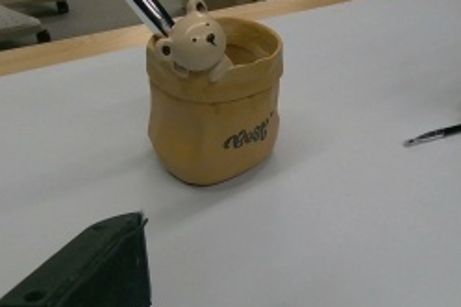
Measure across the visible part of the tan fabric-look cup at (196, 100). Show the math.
Actual size: about 7.3 cm
Opposite edges: (152, 100), (276, 100)
Apparent size = 276 - 152 = 124 px
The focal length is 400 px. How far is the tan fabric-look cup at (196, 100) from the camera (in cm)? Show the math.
Distance from the camera = focal length * actual size / apparent size = 400 * 7.3 / 124 = 23.5 cm
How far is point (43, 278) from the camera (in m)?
0.068
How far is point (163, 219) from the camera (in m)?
0.235
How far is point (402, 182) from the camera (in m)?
0.276
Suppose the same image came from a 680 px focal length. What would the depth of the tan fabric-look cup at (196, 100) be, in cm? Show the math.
Distance from the camera = focal length * actual size / apparent size = 680 * 7.3 / 124 = 40.0 cm
